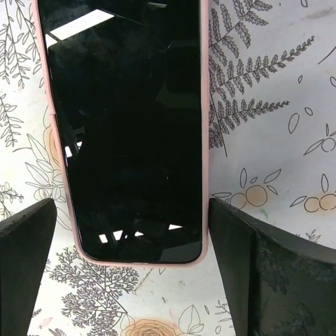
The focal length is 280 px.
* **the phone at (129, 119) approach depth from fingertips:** 2.2 cm
